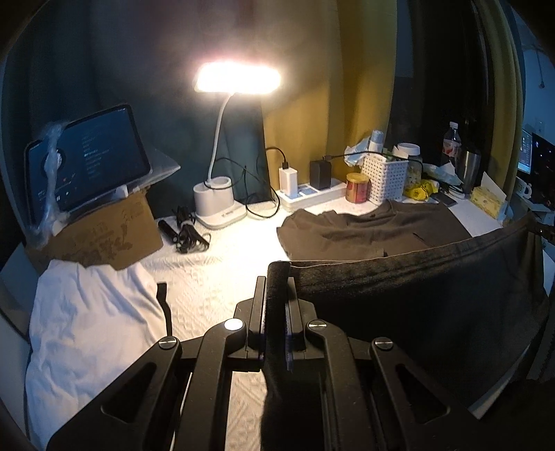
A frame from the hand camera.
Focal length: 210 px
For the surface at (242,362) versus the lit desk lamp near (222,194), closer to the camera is the surface at (242,362).
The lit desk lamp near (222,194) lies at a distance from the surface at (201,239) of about 12 centimetres.
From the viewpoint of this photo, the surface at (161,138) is 36 centimetres away.
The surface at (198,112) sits 35 centimetres from the camera.
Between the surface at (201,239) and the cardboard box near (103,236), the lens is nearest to the cardboard box near (103,236).
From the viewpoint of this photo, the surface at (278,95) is 38 centimetres away.
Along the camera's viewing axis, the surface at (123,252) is 31 centimetres out.
